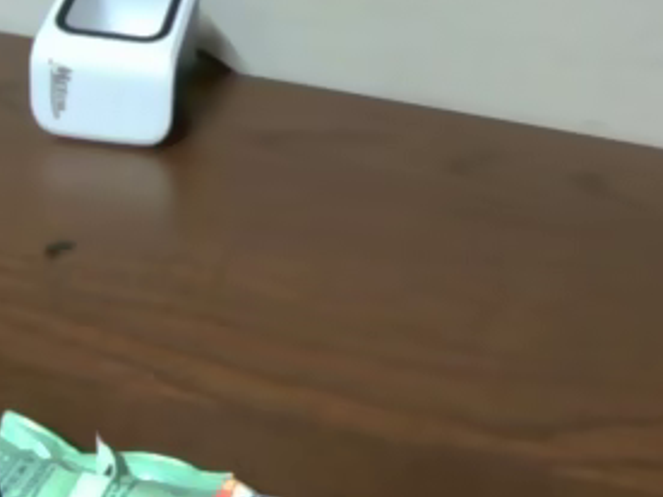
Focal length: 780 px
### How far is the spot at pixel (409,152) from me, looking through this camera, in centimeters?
about 54.2 centimeters

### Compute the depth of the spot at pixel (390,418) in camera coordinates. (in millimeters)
about 332 millimeters

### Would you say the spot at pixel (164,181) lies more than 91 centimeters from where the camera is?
nope

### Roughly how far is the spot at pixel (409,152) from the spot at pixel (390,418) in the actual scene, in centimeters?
about 25.4 centimeters

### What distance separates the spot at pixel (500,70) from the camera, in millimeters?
about 586 millimeters

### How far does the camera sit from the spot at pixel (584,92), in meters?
about 0.583 meters

